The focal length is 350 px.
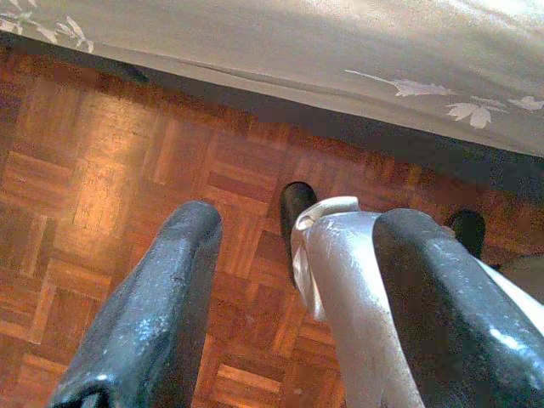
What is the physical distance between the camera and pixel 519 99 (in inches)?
10.63

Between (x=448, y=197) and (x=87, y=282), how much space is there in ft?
2.389

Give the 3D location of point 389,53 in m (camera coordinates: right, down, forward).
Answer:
(0.088, -0.116, 0.257)

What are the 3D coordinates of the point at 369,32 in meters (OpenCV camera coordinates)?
(0.069, -0.126, 0.244)

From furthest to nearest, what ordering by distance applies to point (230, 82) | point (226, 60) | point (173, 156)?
point (173, 156) → point (230, 82) → point (226, 60)

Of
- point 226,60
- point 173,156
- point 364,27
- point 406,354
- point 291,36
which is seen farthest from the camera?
point 173,156

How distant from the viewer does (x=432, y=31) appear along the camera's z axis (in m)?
0.229

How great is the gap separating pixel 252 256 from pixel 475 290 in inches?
24.27

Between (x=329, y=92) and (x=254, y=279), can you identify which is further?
(x=254, y=279)

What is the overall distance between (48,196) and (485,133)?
73.9 centimetres

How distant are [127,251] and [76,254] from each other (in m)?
0.108

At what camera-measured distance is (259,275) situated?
0.669 meters

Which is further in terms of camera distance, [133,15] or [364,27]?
[133,15]

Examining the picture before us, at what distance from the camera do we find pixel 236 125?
0.643 metres

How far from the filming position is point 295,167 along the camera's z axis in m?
0.656

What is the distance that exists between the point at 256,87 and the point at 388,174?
1.233 ft

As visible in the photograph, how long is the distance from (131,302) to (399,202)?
2.148ft

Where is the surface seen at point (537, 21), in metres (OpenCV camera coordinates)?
(0.166, -0.116, 0.212)

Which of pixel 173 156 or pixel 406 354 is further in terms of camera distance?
pixel 173 156

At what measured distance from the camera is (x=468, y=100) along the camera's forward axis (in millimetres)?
295

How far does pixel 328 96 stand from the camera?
1.153 feet

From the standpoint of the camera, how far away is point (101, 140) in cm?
64.9

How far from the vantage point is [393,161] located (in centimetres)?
64.9
